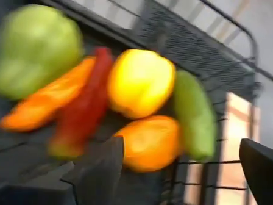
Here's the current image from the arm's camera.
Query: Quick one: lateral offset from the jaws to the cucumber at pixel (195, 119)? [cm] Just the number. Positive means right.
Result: 2.1
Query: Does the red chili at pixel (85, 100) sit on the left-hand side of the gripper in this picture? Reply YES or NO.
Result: YES
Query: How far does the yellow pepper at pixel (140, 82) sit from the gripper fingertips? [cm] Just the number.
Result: 12.5
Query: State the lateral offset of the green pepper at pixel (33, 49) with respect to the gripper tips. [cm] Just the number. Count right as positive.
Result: -13.8
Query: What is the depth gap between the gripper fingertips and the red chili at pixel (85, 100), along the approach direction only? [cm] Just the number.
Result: 9.7
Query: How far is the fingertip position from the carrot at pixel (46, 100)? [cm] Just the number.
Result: 16.2
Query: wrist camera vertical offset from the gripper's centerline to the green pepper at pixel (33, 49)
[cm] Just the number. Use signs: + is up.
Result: 4.4
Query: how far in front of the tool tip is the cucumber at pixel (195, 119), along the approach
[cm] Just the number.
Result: 10.1
